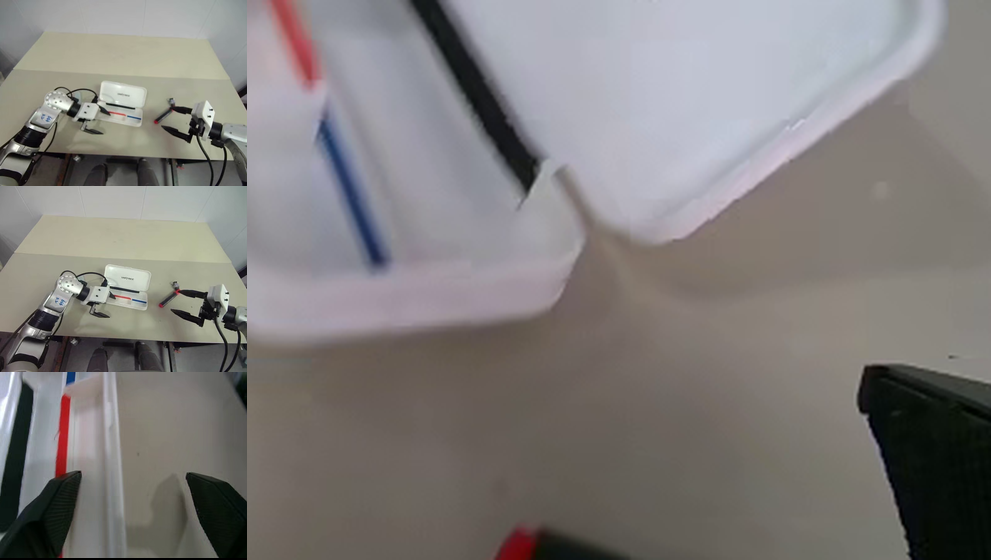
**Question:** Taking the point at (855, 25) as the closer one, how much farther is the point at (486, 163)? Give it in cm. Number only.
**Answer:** 4.4

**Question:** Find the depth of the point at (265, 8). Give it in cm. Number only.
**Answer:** 27.8

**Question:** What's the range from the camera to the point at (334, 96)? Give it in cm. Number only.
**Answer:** 26.5

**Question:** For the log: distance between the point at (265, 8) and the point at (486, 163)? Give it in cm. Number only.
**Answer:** 8.7

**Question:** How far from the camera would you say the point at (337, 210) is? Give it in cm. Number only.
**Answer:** 24.3

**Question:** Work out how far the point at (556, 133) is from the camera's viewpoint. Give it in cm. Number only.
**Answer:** 24.0

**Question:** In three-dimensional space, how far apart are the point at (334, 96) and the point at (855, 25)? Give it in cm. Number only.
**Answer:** 13.6

